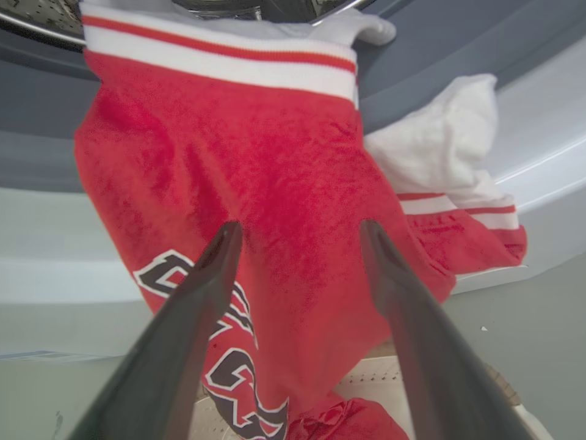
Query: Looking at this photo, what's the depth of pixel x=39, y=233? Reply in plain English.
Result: Around 6.2 inches.
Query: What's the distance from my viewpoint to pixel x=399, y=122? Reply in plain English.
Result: I'd say 4.2 inches.
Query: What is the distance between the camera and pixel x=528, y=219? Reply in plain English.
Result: 6.5 inches from the camera.
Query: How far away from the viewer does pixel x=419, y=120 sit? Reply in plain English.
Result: Its depth is about 4.0 inches.
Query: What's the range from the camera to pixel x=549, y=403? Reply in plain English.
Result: Depth: 13.2 inches.
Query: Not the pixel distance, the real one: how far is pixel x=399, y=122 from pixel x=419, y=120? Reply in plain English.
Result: ~0.3 inches
